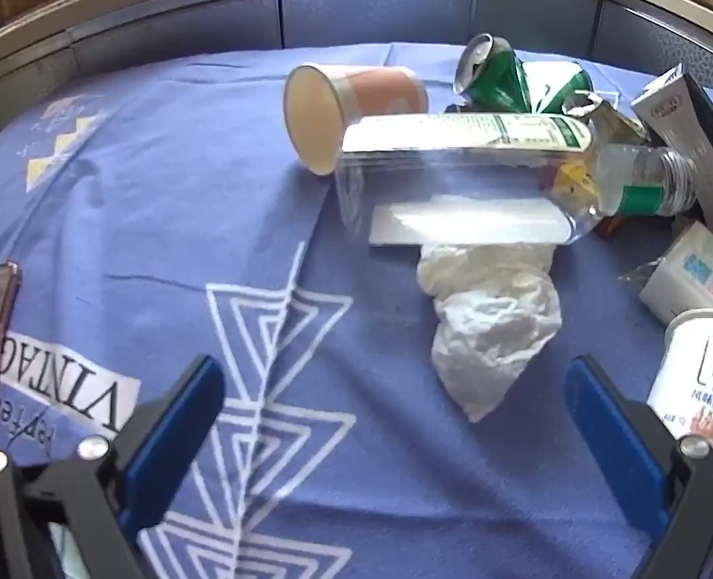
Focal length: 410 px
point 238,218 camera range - 25.1 centimetres
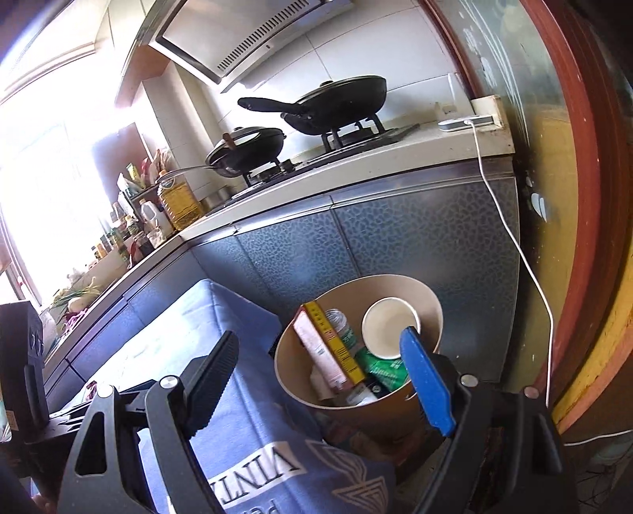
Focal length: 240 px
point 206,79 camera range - 78.4 centimetres
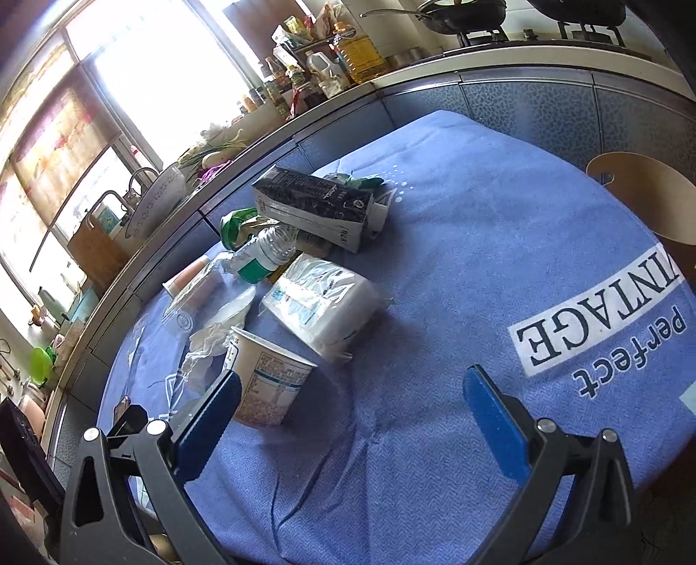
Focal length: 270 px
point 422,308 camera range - 18.8 centimetres
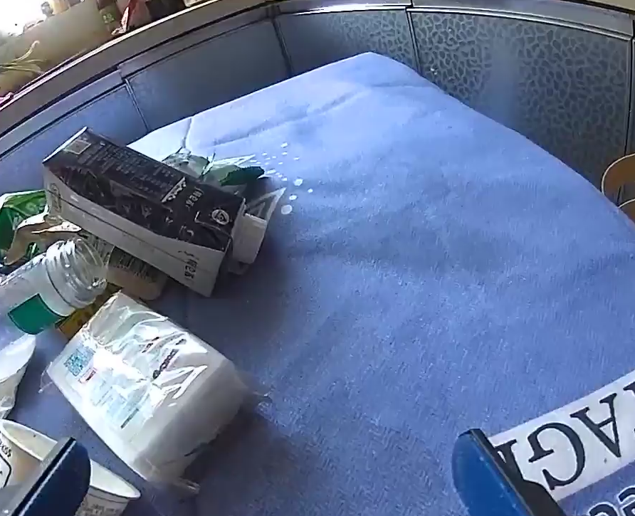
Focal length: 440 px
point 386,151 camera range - 30.0 centimetres
